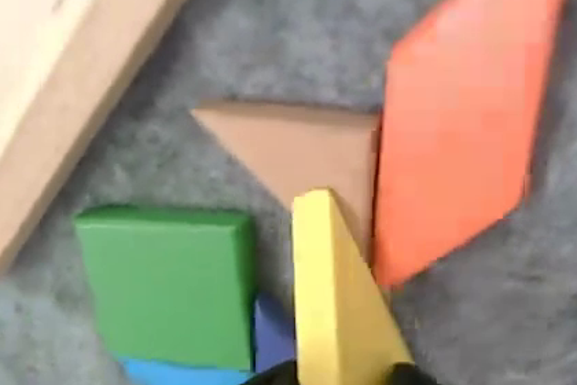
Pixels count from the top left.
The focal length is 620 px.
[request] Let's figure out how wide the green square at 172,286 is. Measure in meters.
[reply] About 0.038 meters.
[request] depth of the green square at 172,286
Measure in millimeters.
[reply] I'd say 140 millimeters.
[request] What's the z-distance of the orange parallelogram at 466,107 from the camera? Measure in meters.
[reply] 0.113 meters from the camera.
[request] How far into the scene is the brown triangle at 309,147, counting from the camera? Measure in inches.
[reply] It's 4.8 inches away.
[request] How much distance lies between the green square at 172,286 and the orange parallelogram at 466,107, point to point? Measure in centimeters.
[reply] 7.4 centimeters or so.
